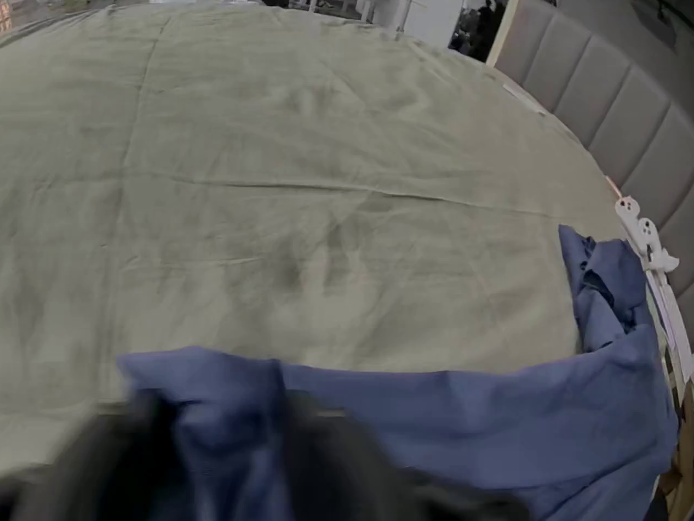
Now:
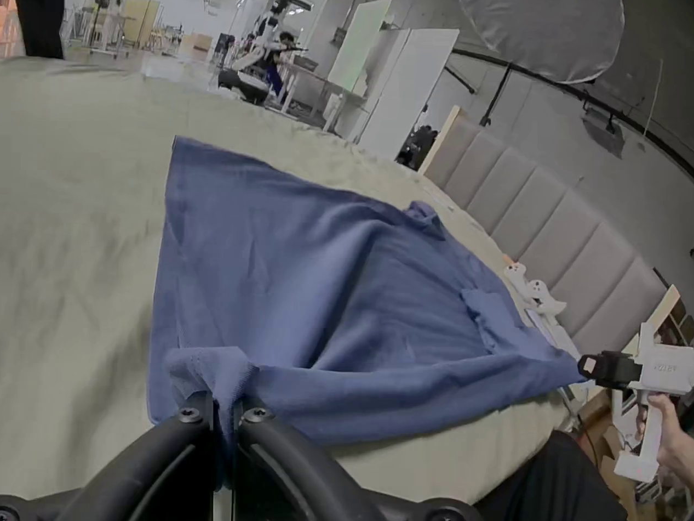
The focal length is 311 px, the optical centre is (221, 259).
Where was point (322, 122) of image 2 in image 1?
[357, 16]
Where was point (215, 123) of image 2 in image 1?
[195, 41]
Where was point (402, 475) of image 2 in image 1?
out of view
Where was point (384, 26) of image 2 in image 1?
out of view
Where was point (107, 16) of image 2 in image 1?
out of view
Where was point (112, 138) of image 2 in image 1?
out of view
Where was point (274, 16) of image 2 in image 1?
out of view
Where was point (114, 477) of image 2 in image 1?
on the gripper
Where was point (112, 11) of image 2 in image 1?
out of view
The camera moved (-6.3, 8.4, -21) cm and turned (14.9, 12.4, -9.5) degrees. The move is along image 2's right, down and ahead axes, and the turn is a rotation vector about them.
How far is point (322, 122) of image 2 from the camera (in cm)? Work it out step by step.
Same point in image 1: (357, 16)
Lens distortion: too large to triangulate
Estimated depth ≈ 441.7 cm
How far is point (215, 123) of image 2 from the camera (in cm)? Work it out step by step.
Same point in image 1: (195, 41)
Lens distortion: too large to triangulate
Estimated depth ≈ 61.6 cm
